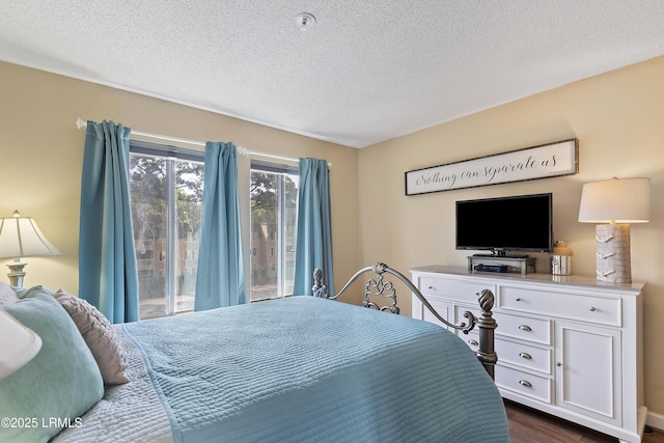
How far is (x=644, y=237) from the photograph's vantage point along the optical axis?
2.20 meters

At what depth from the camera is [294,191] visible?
3752mm

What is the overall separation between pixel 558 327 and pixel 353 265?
2421 millimetres

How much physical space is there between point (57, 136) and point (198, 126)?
1031mm

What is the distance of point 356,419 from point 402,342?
43 centimetres

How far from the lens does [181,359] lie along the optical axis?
1.28 metres

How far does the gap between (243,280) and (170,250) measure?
2.31 ft

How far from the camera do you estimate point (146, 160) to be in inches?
109

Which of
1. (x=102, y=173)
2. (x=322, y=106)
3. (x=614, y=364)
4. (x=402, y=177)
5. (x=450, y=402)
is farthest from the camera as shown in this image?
(x=402, y=177)

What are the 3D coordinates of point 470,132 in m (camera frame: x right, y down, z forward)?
(1.36, -0.88, 3.16)

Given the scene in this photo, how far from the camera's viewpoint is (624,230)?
6.86 feet

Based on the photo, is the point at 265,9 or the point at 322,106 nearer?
the point at 265,9

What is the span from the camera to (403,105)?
9.60 feet

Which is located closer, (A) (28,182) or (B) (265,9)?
(B) (265,9)

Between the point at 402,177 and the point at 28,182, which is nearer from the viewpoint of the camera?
the point at 28,182

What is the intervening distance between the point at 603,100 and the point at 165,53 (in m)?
3.10

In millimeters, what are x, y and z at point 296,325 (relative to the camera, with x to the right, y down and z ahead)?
(-191, 555, 1715)

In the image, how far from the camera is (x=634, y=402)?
6.12 feet

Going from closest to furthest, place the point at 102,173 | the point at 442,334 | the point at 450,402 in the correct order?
the point at 450,402
the point at 442,334
the point at 102,173

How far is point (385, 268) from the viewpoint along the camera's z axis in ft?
7.41

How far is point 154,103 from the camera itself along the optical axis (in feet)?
8.95

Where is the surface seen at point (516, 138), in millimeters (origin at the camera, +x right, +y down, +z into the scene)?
(1633, -736, 2842)

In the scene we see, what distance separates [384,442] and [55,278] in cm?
249
